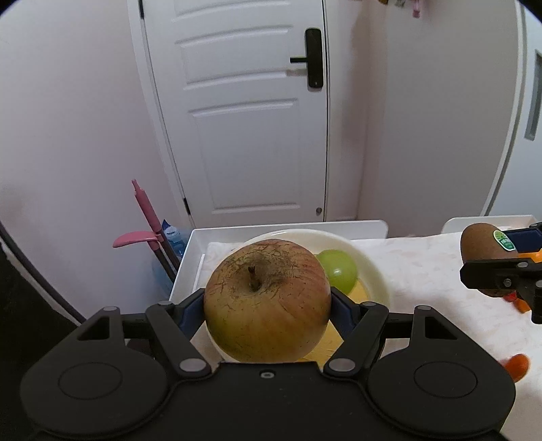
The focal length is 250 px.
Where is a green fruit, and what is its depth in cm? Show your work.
Position in the image: (338, 275)
Edge pixels: (330, 249), (351, 291)
Size in the image = √((351 - 330)² + (291 - 249)²) = 47 px
Real size ≈ 5.0 cm
Depth = focal length · real size / size in the image = 250 · 5.0 / 47 = 26.6 cm
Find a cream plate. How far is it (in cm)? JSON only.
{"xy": [372, 267], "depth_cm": 27.2}
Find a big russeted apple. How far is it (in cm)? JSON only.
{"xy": [267, 301], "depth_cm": 11.0}
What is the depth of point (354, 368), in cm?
5.7
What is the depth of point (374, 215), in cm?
111.0
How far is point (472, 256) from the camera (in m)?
0.127
